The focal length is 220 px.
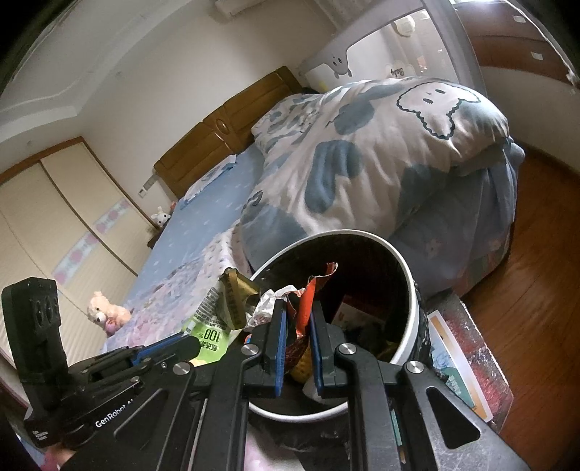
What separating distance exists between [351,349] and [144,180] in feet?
9.37

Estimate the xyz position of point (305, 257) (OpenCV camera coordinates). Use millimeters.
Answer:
(12, 11, 275)

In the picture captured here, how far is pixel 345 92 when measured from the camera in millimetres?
635

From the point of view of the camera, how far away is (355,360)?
0.07 meters

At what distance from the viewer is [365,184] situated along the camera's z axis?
0.30 m

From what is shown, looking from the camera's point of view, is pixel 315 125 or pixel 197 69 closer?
pixel 315 125

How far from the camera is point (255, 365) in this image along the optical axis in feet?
0.24

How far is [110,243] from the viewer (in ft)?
5.55

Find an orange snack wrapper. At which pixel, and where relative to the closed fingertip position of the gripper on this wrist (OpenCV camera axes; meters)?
[306, 301], offset (0.005, -0.010, -0.017)

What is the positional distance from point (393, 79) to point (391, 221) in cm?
44.5

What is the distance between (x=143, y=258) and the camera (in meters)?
2.07

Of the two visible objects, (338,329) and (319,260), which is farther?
(319,260)

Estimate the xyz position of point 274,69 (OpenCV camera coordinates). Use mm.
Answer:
(-209, -1819, 1715)

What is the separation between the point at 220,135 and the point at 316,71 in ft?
3.79

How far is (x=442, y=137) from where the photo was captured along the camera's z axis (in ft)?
0.82

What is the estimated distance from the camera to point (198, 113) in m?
1.86

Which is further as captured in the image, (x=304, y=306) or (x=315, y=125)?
(x=315, y=125)

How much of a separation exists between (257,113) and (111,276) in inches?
83.70
